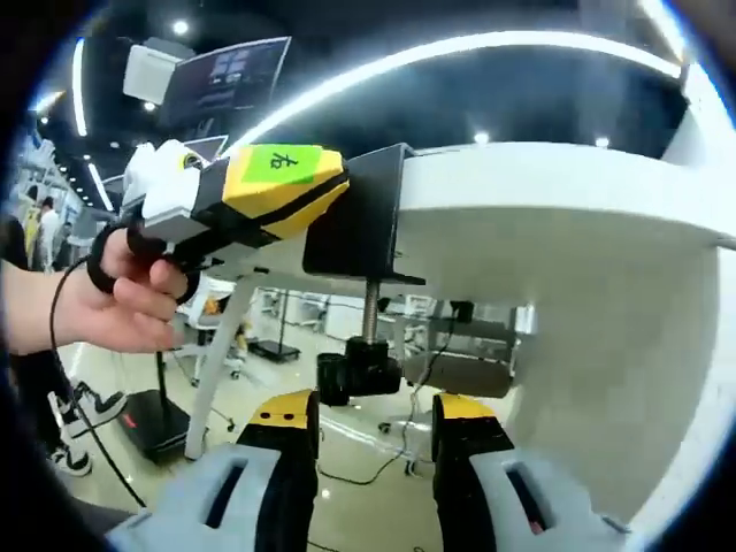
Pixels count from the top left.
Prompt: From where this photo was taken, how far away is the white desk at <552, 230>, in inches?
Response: 2.9

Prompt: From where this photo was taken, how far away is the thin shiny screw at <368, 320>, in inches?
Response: 4.6

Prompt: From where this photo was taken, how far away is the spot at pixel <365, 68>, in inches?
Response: 62.0

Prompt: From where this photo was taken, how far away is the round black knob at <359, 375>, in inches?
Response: 4.0

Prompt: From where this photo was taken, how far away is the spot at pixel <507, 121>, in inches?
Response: 85.8

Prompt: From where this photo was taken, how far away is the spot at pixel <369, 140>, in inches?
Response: 123.5

